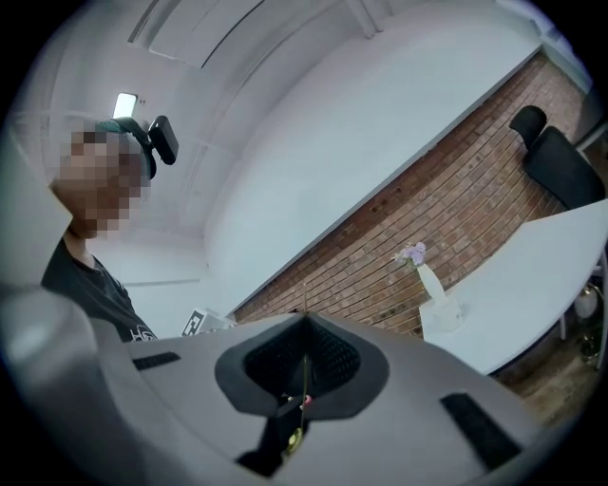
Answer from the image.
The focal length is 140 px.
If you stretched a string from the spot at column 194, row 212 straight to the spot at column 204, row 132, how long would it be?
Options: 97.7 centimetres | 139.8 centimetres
139.8 centimetres
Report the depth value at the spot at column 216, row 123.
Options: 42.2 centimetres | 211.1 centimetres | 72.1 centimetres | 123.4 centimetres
123.4 centimetres
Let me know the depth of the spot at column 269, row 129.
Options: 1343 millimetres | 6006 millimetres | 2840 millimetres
1343 millimetres
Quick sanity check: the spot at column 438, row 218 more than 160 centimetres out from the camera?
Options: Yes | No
No
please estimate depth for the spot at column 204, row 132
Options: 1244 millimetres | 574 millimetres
1244 millimetres
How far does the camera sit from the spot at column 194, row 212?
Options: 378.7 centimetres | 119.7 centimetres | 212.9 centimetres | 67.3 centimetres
212.9 centimetres
